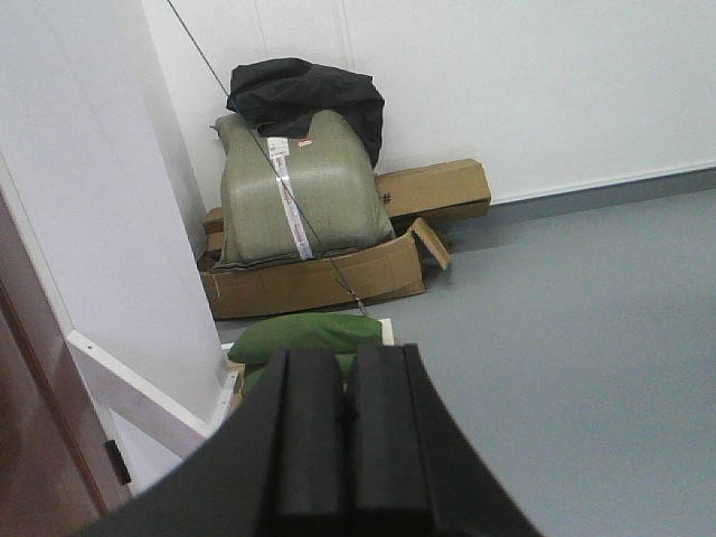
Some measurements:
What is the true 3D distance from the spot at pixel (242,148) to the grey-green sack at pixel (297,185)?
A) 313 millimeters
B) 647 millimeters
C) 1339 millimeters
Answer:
A)
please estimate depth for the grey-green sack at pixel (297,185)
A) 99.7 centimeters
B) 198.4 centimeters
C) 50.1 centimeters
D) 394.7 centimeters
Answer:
B)
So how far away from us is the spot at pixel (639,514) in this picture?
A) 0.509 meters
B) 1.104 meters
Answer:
B)
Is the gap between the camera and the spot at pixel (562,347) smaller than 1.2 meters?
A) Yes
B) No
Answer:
B)
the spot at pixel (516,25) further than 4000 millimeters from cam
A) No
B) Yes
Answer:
A)
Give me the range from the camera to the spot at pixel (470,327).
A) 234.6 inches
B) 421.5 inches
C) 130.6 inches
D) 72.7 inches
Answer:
D)
